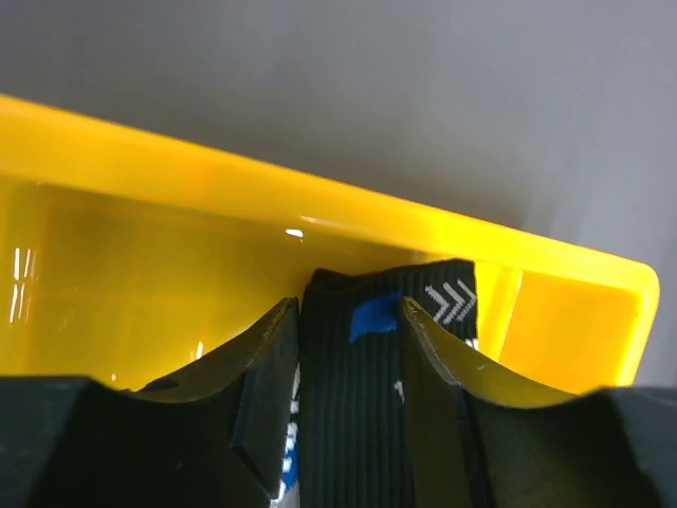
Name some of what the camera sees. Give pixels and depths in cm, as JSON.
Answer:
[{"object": "sock", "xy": [360, 402], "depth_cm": 14.3}]

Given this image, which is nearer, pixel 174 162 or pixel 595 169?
pixel 174 162

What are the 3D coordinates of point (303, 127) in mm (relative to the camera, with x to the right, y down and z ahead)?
(-14, -45, 145)

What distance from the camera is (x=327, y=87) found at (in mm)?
146

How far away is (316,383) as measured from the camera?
0.14 metres

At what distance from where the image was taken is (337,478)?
0.489 ft

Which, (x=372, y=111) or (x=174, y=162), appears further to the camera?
(x=372, y=111)

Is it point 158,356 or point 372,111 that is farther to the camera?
point 372,111

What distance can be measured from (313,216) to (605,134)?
21.8 centimetres

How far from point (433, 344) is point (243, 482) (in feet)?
0.17

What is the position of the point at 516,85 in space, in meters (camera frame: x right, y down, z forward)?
(0.080, -0.079, 0.190)

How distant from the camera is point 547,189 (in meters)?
0.22

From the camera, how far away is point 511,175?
20.2 centimetres

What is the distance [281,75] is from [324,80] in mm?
16

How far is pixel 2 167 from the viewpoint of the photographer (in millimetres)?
63

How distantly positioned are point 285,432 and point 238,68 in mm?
110

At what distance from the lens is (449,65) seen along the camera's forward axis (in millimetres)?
169

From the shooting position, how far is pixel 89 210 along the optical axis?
0.12m
